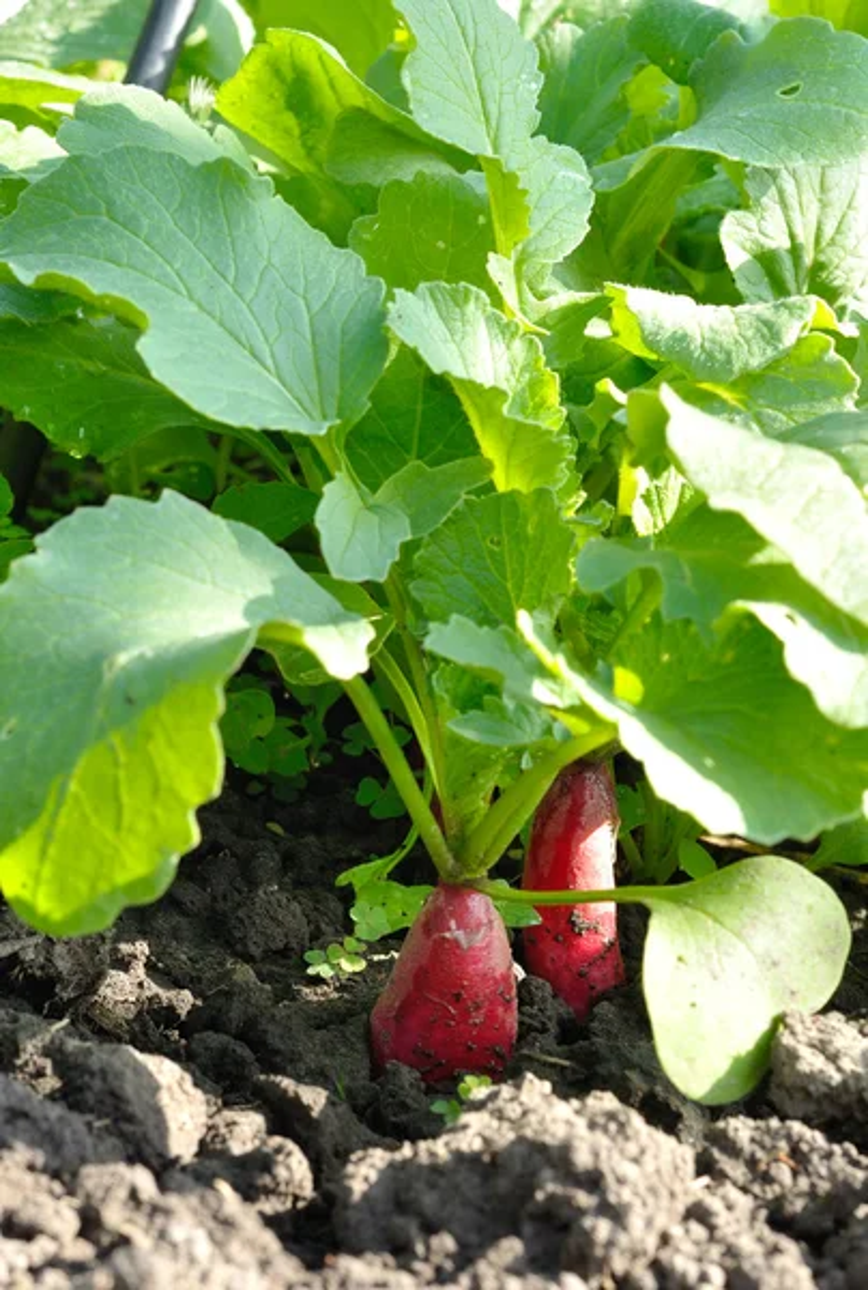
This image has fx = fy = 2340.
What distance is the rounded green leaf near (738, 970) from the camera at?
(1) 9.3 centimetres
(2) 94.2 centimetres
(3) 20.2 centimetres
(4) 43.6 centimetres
(4)
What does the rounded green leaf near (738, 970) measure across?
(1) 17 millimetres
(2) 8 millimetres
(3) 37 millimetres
(3)
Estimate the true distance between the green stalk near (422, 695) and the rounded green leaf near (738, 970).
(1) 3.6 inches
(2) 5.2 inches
(1)
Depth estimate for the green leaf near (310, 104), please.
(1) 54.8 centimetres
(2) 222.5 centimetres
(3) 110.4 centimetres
(1)
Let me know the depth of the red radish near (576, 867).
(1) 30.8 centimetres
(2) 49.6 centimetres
(2)
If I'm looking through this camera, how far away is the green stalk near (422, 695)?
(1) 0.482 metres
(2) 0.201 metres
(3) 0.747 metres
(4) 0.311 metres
(1)
